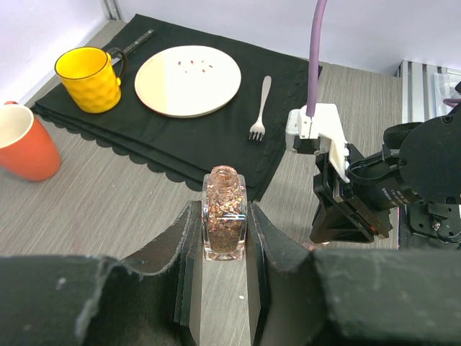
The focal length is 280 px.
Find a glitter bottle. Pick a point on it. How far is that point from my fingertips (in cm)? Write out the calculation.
Where the fingertips would meet: pixel (224, 209), depth ≈ 14.9 cm
Glitter bottle: pixel (225, 190), depth ≈ 12.1 cm
Ahead = object depth - fingertip depth = 12.1 - 14.9 = -2.8 cm
Right of the fingertips ≈ 0.1 cm
Down from the fingertips ≈ -1.1 cm
Straight-line distance = sqrt(ahead^2 + right^2 + down^2) = sqrt((-2.8)^2 + 0.1^2 + (-1.1)^2) = 3.0 cm
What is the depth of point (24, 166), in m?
0.41
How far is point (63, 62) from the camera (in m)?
0.49
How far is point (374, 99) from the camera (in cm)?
55.3
